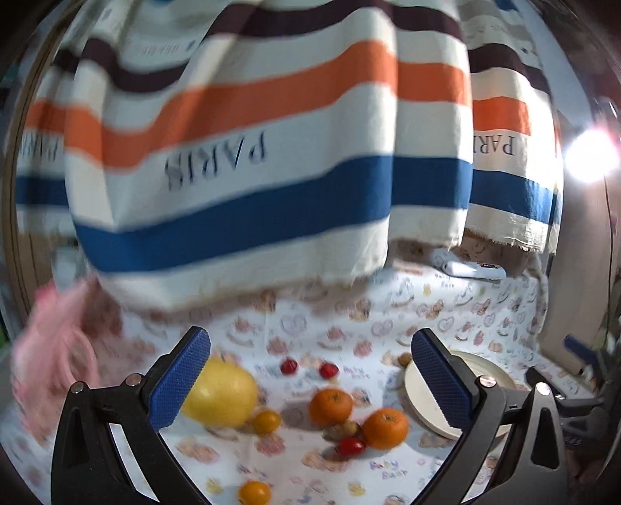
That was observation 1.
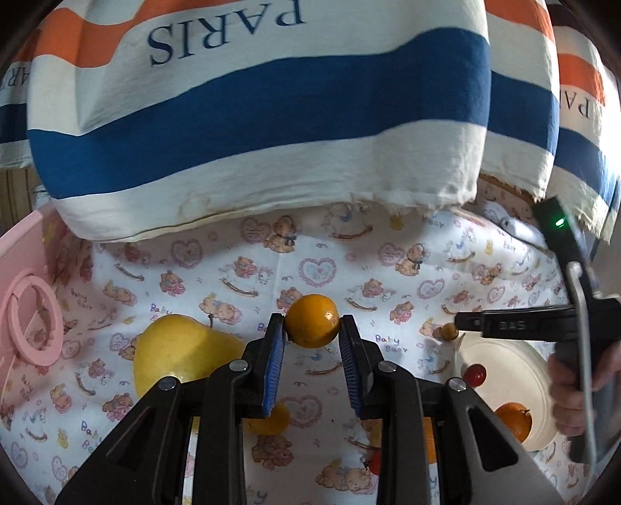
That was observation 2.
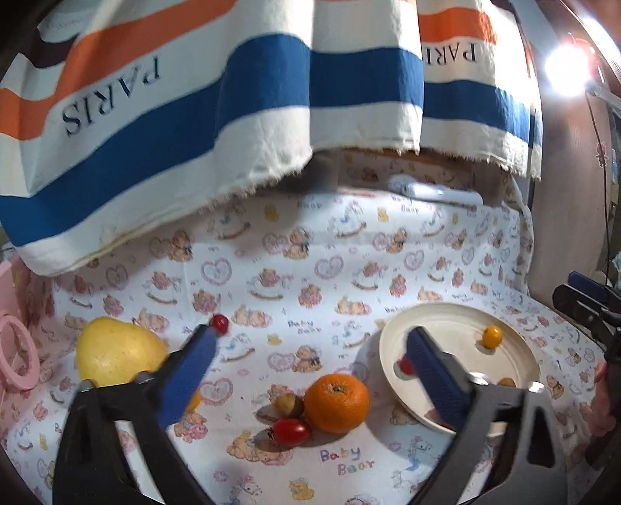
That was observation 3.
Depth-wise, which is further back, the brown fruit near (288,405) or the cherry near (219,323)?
cherry
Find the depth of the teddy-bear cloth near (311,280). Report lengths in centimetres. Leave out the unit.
28.6
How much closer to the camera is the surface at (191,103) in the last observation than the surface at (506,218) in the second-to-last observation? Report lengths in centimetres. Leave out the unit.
9.0
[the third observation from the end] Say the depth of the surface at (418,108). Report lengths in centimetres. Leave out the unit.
23.3
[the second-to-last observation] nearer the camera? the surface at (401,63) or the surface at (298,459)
surface at (401,63)
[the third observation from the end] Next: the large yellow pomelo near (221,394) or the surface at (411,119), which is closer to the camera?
large yellow pomelo near (221,394)
